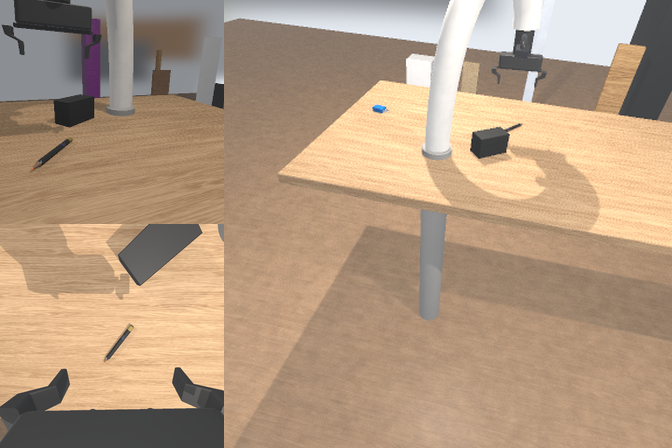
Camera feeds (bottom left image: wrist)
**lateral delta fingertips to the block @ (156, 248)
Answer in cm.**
right: 4.7 cm

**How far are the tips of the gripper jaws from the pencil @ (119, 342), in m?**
~0.160 m

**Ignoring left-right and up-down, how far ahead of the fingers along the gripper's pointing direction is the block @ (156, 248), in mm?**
~100 mm

